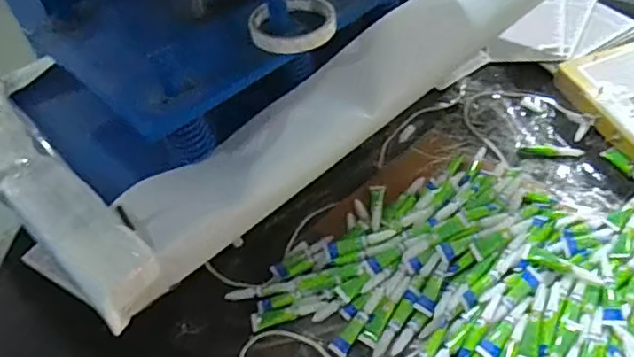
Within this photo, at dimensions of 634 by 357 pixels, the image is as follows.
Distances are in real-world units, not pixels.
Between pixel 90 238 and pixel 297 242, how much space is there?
24.8 centimetres

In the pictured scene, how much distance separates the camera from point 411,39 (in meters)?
0.62

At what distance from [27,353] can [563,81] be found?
2.488 ft

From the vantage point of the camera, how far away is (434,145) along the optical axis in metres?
0.77

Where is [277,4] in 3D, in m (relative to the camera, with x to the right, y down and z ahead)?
(-0.040, -0.177, 0.574)

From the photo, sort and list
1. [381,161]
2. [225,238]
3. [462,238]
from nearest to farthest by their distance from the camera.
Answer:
[225,238] → [462,238] → [381,161]

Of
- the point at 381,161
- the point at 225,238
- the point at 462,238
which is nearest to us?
the point at 225,238

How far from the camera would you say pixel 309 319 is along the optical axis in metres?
0.62

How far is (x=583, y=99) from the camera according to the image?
76.0 centimetres

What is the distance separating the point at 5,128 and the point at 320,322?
41.2 centimetres

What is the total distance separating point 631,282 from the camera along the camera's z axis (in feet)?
1.93

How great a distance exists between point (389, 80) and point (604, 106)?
1.071ft

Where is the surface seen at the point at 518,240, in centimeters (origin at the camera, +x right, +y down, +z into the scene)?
(21.8, 6.7, 61.7)

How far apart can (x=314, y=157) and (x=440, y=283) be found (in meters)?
0.19

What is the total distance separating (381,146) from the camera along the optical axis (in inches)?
31.01

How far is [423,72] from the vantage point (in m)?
0.63

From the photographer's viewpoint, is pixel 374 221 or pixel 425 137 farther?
pixel 425 137

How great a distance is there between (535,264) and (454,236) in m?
0.09

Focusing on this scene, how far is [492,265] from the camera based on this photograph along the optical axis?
0.60 metres

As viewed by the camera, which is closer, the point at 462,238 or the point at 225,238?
the point at 225,238

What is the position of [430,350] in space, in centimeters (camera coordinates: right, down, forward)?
(11.4, 17.1, 57.4)

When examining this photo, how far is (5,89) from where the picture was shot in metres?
0.68

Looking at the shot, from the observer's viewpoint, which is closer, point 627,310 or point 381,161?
point 627,310
